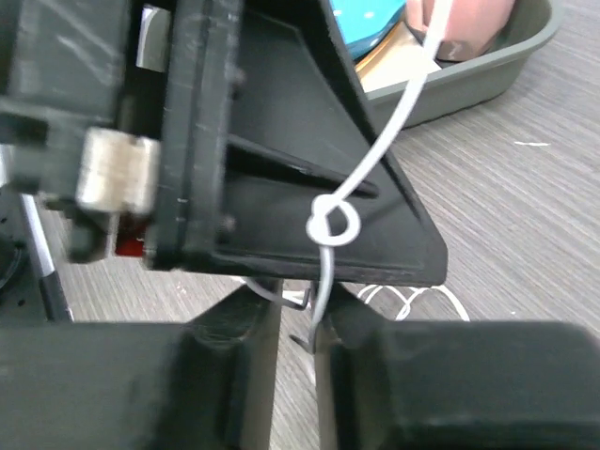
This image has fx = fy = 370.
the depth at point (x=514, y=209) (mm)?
Roughly 264 mm.
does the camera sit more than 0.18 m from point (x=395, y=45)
Yes
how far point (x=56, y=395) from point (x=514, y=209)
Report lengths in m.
I get 0.293 m.
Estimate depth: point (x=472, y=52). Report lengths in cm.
I'd say 33.4 cm.
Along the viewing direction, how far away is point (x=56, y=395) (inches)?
I'd say 1.2 in.
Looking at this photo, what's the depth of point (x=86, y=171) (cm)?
Close to 4.6 cm.
